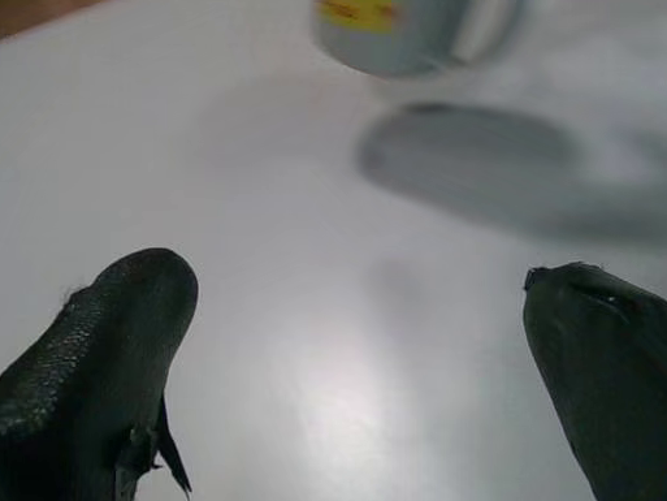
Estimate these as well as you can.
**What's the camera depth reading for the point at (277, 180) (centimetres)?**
28.5 cm

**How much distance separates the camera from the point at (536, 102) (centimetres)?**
28.5 cm

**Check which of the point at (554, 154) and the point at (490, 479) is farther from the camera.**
the point at (554, 154)

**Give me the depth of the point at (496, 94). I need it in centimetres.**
29.5 cm

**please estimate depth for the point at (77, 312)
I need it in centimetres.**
7.0 cm

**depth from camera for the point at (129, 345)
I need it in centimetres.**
7.3 cm

